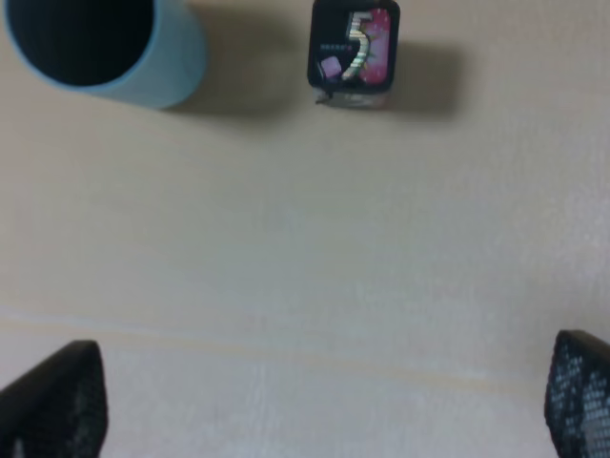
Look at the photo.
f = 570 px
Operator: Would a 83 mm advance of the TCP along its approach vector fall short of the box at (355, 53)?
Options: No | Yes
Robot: Yes
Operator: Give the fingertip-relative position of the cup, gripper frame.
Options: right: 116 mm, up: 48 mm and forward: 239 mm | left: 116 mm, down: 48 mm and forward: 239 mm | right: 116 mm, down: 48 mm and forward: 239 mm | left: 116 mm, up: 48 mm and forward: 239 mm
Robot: left: 116 mm, up: 48 mm and forward: 239 mm
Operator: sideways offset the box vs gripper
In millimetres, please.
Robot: Right: 20 mm.
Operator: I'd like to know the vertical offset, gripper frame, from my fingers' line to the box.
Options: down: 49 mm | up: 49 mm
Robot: up: 49 mm
